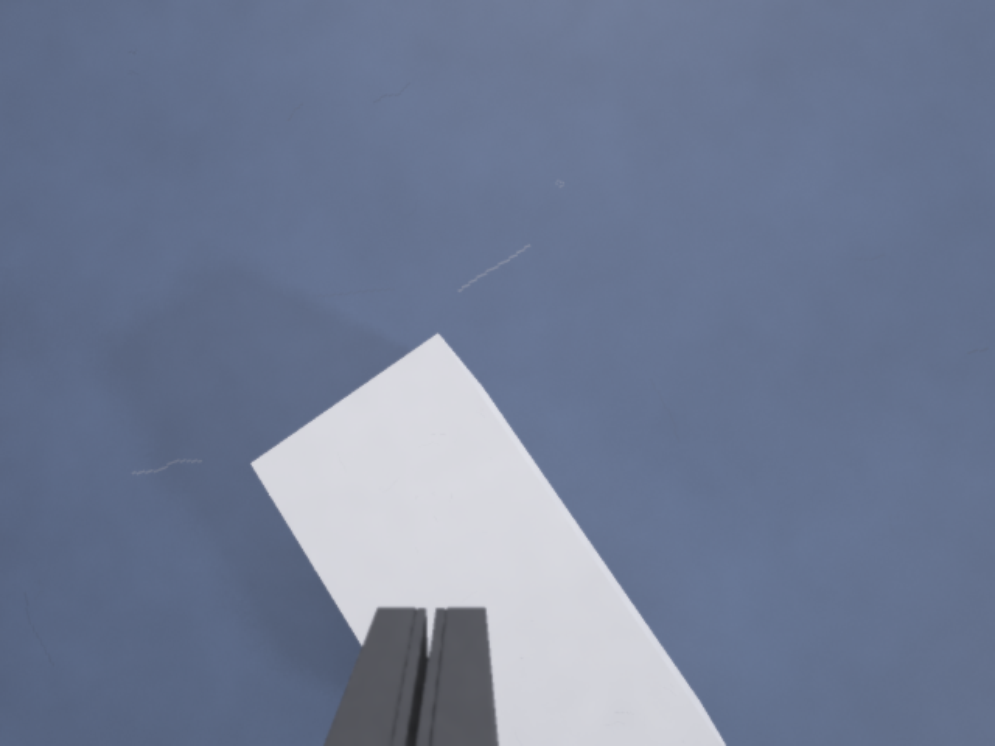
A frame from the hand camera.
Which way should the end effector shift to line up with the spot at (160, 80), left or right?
Left.

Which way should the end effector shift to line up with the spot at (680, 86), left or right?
Right.

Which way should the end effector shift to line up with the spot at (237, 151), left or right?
Left.

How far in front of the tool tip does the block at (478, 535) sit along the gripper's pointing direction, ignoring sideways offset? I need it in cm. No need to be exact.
7 cm.

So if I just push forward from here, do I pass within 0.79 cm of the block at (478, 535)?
No.

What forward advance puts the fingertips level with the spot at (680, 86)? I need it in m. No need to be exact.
0.21 m.

